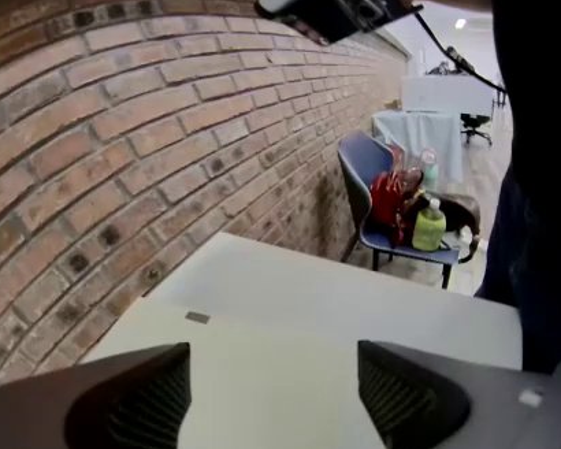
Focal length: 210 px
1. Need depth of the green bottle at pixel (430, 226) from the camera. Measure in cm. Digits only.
61.2
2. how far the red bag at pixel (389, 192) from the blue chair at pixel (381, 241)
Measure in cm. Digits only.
19.3
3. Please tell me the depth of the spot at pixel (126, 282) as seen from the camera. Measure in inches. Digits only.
13.8
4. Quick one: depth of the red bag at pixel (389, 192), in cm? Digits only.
71.6
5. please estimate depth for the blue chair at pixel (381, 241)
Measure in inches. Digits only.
30.1
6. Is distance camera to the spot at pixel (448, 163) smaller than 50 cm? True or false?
false
